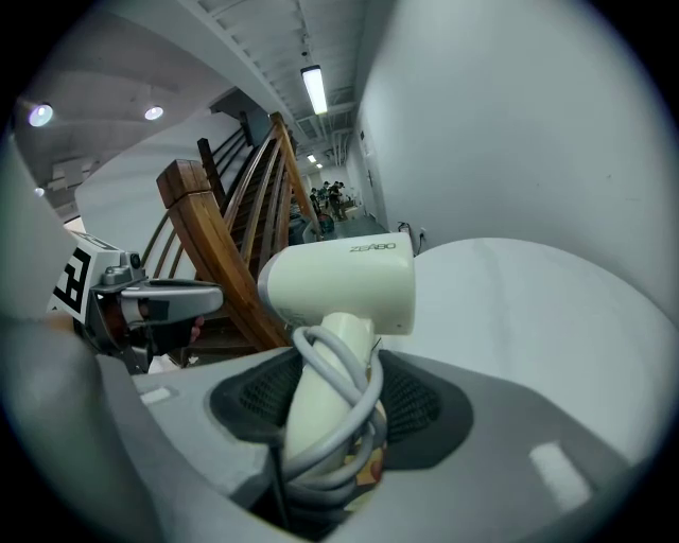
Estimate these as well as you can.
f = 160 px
- Please determine whether point column 428, row 136 is closer to the camera than point column 278, row 227.
A) Yes
B) No
- A)
- When you look at this photo, can you tell me which of the two, point column 229, row 149 or point column 281, row 378, is positioned farther away from the camera that took it?
A) point column 281, row 378
B) point column 229, row 149
- B)
- distance from camera to point column 473, row 311?
A) 214 mm
B) 348 mm
- A)
- Distance, point column 320, row 374 to point column 283, row 212?
A) 1069 mm
B) 1982 mm
- B)
